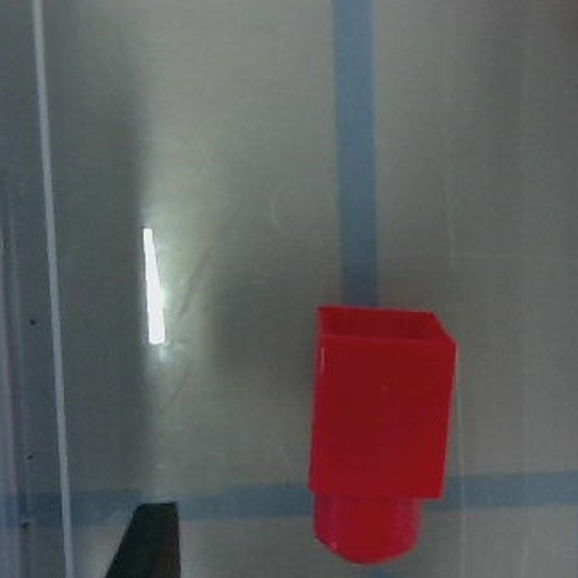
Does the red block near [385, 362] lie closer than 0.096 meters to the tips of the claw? Yes.
